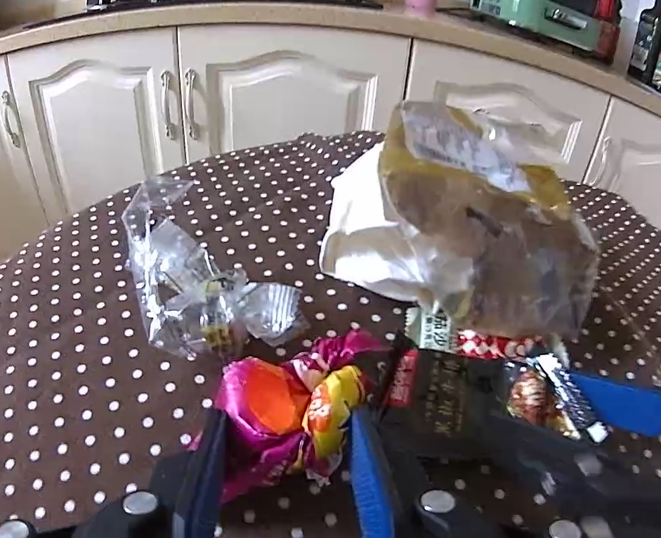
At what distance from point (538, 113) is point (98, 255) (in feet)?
2.525

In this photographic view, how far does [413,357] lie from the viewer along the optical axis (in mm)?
164

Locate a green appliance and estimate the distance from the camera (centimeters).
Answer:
(534, 0), 67.4 centimeters

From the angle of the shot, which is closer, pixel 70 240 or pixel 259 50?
pixel 70 240

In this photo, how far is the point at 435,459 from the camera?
0.455 feet

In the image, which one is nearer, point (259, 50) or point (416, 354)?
point (416, 354)

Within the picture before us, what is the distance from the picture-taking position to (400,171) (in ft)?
0.510

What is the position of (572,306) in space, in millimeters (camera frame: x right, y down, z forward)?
(104, 13, 164)

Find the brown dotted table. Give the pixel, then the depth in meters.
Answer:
[35,404], 0.137 meters

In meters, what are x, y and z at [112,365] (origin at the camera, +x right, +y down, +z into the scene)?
(-0.089, 0.038, 0.157)

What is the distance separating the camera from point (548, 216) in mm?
152

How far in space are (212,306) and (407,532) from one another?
11.2 cm

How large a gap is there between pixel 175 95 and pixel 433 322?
0.721 meters

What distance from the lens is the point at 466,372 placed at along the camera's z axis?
0.524ft

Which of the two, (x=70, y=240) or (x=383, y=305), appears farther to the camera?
(x=70, y=240)

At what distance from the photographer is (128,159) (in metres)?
0.814

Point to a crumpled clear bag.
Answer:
(175,278)

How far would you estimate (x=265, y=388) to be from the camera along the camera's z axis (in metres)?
0.120

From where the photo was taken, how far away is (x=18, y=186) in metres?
0.850

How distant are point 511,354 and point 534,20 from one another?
83.4 centimetres
